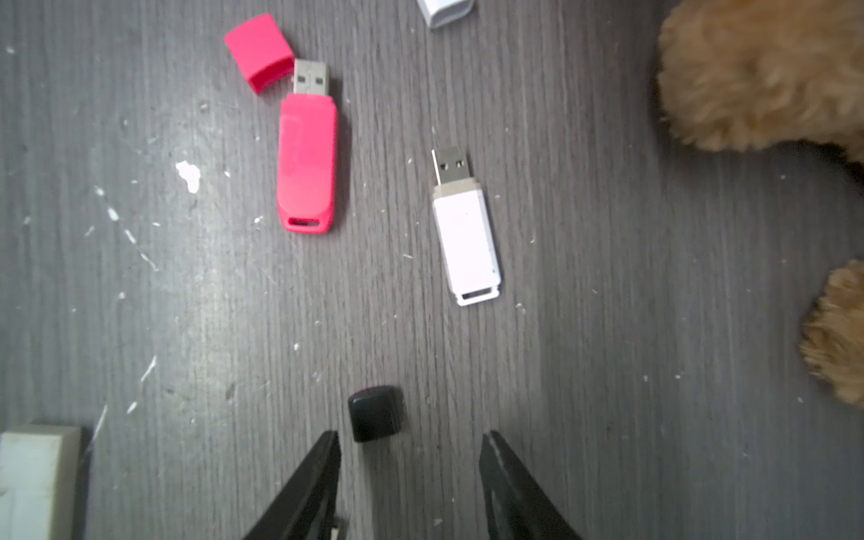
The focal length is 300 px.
Input: From the camera's view, is it untrue that the pink USB drive at (306, 164) is not to the left of the white USB drive at (465, 234)?
[a] no
[b] yes
Output: b
Input: Which way would a fan aimed from the pink USB drive at (306, 164) at the white USB drive at (465, 234) push the air, right or left as seen by the camera?
[a] left
[b] right
Output: b
